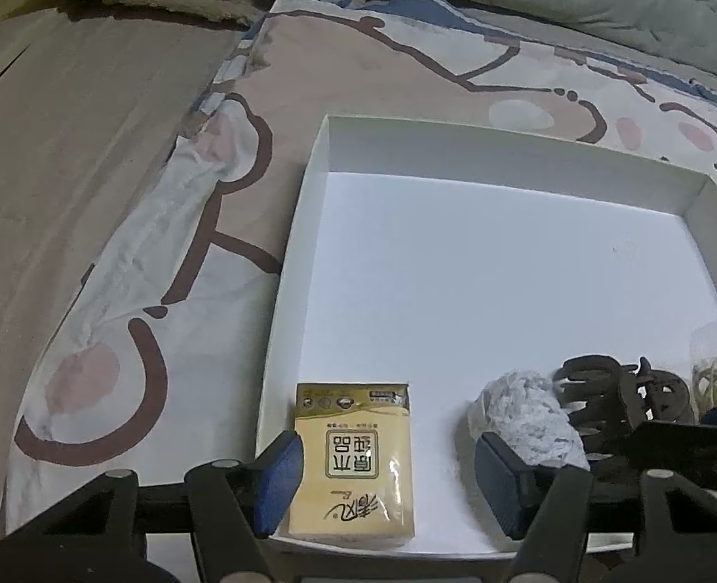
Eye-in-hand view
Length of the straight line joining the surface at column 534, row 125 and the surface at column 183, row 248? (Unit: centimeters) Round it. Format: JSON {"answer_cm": 32}
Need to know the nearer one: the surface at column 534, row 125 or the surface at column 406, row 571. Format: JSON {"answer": "surface at column 406, row 571"}
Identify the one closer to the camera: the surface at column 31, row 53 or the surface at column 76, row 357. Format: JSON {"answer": "surface at column 76, row 357"}
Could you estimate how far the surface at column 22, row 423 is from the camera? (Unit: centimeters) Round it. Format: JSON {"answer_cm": 21}
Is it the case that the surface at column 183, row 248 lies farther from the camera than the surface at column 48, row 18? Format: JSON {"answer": false}
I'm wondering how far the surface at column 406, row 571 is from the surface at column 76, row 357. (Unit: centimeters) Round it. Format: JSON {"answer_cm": 20}
